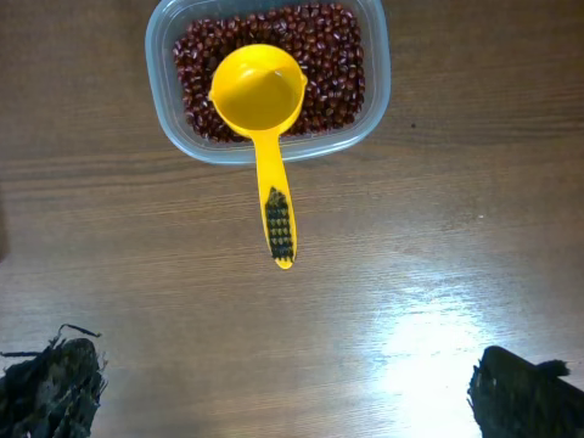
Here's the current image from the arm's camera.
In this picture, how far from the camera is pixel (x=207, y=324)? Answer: I'd say 38.0 cm.
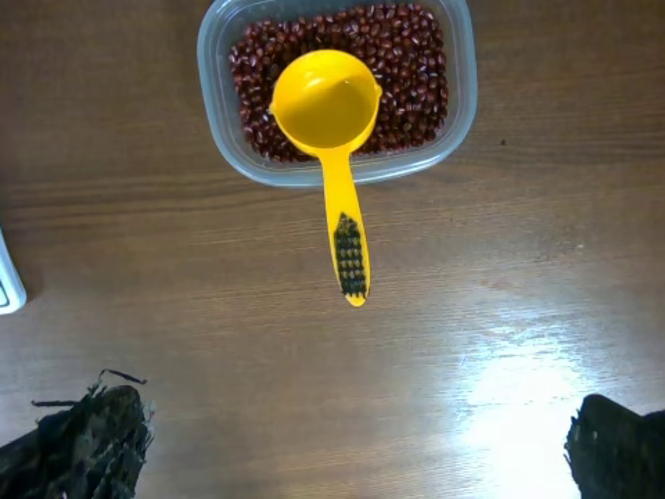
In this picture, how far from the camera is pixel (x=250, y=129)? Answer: I'd say 29.6 cm.
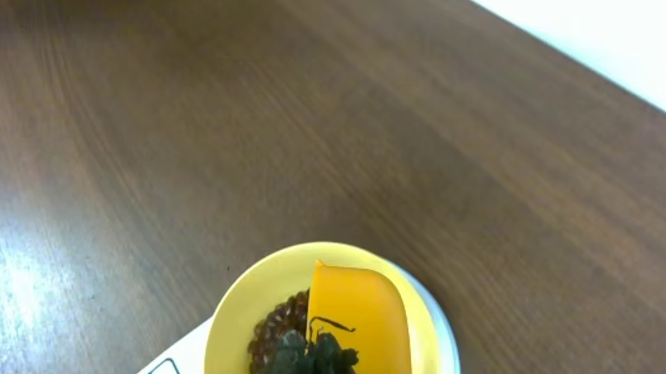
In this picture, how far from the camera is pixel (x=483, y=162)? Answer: I'd say 34.5 cm.
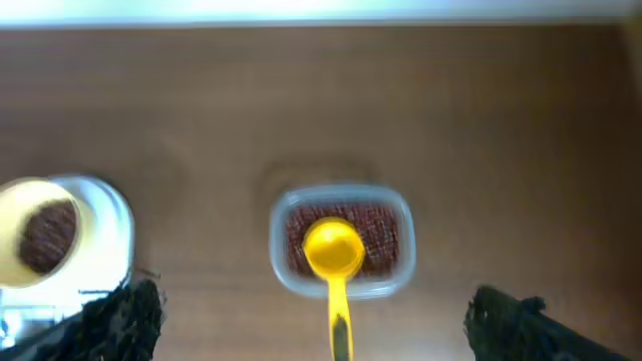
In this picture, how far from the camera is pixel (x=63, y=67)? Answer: I'd say 50.0 cm.
